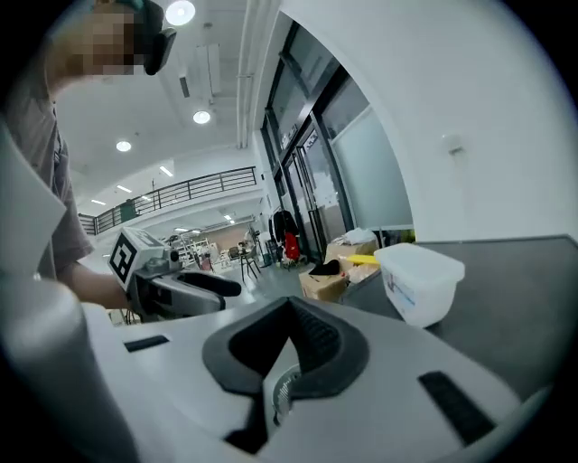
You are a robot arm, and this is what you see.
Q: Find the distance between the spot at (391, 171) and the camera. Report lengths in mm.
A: About 1075 mm
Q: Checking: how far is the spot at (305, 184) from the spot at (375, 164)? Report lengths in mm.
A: About 1561 mm
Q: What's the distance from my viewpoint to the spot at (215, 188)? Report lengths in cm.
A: About 457.3 cm
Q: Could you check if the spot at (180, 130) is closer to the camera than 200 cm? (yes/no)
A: No
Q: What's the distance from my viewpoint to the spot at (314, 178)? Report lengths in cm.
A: About 239.5 cm
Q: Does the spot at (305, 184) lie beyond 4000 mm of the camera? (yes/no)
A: No
